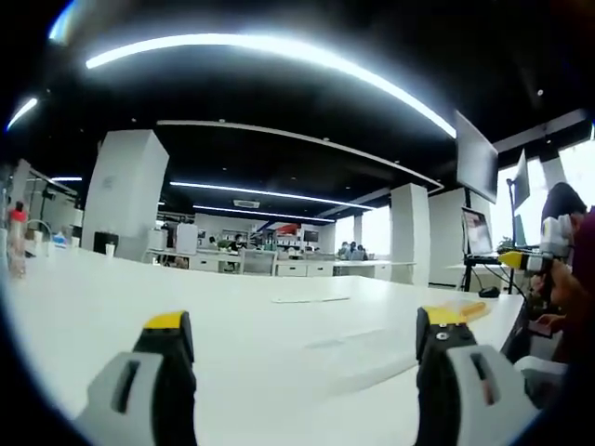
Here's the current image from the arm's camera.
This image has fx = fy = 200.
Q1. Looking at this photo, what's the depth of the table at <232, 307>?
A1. 0.50 metres

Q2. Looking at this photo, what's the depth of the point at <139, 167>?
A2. 2.10 metres

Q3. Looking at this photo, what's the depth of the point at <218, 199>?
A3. 5.41 metres

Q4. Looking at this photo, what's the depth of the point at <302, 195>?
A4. 5.55 metres

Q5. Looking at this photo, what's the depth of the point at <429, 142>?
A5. 2.77 metres

